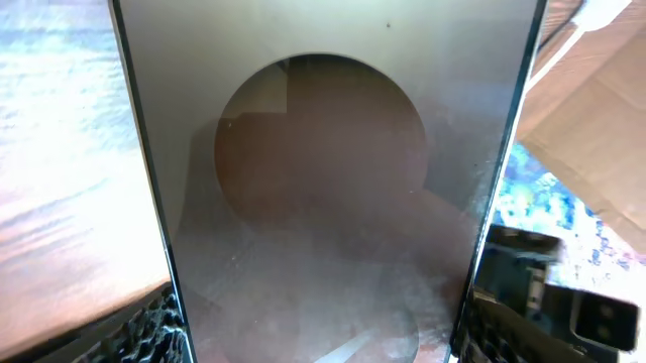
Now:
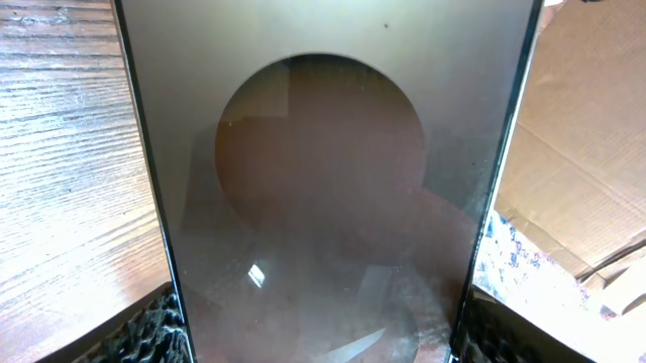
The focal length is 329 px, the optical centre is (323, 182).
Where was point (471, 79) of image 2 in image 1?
moved
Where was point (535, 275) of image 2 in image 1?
[620, 277]
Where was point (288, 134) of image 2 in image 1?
moved
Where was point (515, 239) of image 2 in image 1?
[601, 234]
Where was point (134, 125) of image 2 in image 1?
hidden
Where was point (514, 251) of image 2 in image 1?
[597, 248]
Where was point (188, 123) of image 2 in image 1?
moved
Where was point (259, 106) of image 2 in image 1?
moved
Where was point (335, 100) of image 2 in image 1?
moved
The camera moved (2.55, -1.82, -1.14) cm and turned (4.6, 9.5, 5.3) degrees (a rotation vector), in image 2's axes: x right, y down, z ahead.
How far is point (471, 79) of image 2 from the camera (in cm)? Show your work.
In image 1: it moved, so can't triangulate
Estimated depth: about 6.1 cm
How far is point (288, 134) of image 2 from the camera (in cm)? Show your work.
In image 1: it moved, so can't triangulate
Estimated depth: about 6.7 cm
